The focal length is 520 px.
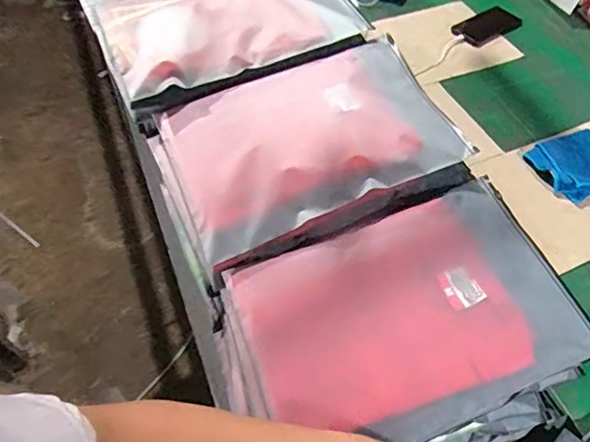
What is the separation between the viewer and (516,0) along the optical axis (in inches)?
47.51

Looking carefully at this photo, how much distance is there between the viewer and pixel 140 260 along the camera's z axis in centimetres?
185.5

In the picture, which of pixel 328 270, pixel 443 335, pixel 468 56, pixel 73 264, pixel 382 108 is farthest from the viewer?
pixel 73 264

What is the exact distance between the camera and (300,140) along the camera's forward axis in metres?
0.648

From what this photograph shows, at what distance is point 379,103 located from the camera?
2.217ft

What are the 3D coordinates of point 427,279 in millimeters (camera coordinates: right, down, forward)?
(147, 64, 552)

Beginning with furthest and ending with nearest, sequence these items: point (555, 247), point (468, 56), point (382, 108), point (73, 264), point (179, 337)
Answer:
point (73, 264), point (179, 337), point (468, 56), point (555, 247), point (382, 108)

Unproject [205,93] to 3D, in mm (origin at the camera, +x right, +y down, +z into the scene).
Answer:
(-113, -168, 737)

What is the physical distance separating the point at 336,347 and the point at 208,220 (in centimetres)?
20.9

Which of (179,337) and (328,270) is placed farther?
(179,337)

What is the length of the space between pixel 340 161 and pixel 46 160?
6.223 feet

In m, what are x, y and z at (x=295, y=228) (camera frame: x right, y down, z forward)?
(0.004, 0.009, 0.604)

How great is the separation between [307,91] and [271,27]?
5.59 inches

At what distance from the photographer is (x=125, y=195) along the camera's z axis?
204.3cm

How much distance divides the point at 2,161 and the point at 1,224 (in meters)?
0.315

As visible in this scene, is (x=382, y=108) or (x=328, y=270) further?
(x=382, y=108)

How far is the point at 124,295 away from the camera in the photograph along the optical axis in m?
1.802

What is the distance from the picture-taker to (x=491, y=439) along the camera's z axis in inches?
21.86

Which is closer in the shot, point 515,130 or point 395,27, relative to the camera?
point 515,130

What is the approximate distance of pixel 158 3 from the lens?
815mm

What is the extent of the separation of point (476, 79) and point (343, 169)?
1.997 ft

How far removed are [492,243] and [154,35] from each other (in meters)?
0.529

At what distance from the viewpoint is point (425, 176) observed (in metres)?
0.618
